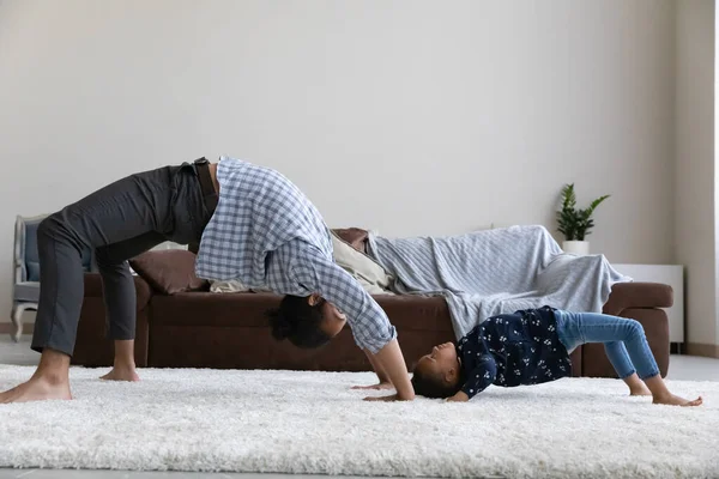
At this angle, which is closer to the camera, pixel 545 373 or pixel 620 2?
pixel 545 373

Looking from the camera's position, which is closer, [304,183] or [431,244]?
[431,244]

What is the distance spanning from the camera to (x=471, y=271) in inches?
184

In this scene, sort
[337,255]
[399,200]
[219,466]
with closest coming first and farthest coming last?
1. [219,466]
2. [337,255]
3. [399,200]

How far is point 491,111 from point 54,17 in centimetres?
324

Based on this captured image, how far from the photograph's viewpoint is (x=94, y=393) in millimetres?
2676

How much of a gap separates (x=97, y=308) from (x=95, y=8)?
3.25 metres

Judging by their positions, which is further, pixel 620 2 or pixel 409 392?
pixel 620 2

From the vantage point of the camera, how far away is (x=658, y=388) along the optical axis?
2.76m

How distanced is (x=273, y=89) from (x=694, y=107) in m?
2.93

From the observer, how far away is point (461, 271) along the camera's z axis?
4672 mm

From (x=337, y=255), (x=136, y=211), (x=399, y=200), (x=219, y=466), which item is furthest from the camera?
(x=399, y=200)

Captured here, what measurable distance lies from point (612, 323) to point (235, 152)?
162 inches

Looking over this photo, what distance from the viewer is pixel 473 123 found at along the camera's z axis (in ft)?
21.4

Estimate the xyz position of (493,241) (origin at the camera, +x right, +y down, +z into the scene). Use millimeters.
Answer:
(711, 10, 4809)

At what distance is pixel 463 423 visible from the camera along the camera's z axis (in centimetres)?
214

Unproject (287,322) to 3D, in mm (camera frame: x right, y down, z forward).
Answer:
(-220, 253, 2744)

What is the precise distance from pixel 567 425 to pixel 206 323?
2243mm

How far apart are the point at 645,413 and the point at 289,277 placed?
40.8 inches

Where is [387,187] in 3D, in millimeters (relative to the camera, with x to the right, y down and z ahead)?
(202, -373, 6473)

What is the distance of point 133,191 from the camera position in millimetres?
2578

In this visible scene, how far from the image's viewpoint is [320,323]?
2695 mm

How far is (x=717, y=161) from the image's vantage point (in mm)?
5805
